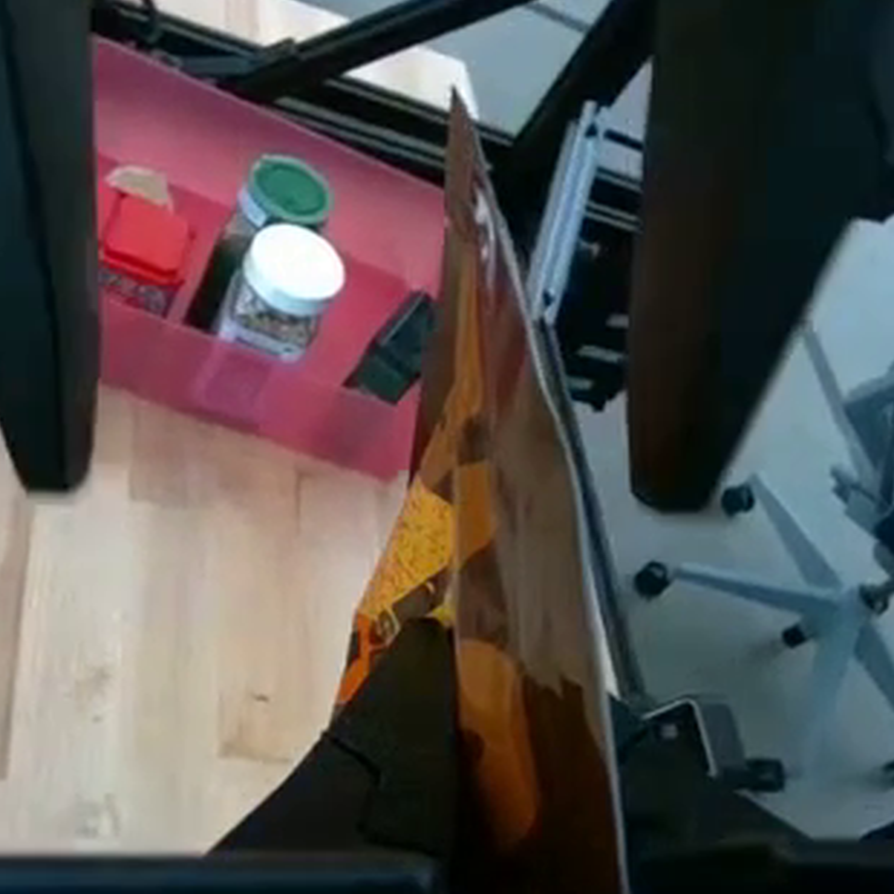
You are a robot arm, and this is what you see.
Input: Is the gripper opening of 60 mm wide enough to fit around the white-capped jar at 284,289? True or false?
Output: true
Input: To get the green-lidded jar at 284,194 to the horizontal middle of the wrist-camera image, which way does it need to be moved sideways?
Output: right
